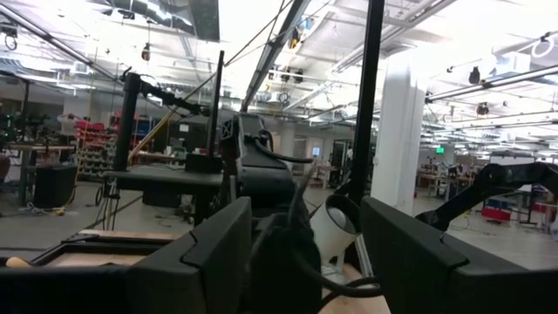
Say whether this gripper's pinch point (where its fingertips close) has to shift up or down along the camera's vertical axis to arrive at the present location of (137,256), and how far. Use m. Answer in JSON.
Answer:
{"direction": "down", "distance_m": 0.214}

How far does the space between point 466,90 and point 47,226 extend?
6.32m

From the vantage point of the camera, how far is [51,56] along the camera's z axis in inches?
179.65

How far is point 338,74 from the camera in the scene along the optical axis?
5.00 meters

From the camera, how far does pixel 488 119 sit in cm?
509.7

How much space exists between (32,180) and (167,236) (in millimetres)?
3984

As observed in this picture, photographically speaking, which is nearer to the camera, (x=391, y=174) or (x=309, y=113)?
(x=391, y=174)

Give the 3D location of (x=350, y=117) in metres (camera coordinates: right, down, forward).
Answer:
(1.278, -0.790, 5.273)

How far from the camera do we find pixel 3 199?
365.3cm

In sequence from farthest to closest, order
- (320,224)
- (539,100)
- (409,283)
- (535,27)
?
(539,100), (535,27), (320,224), (409,283)

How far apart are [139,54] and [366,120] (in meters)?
4.96

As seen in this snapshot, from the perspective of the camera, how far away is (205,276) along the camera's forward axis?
0.06 m

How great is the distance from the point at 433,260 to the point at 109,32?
5.35 metres

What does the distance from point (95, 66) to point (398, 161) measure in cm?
502.5

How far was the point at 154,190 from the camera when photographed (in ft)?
3.57

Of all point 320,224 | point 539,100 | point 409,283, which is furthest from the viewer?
point 539,100

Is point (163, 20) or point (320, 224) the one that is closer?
point (320, 224)

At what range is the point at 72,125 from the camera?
4.46 metres

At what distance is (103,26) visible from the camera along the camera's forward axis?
4111 millimetres

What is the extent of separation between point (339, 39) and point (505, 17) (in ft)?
6.38

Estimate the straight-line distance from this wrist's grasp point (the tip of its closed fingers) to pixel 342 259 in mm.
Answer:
661

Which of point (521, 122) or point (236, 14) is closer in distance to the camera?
point (236, 14)

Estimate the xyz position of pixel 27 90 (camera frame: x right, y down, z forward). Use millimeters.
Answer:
(-4117, -1123, 4525)

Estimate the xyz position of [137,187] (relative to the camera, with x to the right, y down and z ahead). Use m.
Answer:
(-0.556, 0.106, 1.084)

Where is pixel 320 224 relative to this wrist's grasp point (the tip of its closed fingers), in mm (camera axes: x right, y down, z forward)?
(77, 127, 526)

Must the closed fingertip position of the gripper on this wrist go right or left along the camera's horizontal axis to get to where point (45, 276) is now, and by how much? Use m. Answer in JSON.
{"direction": "left", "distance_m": 0.039}

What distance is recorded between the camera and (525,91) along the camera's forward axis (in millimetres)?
4735
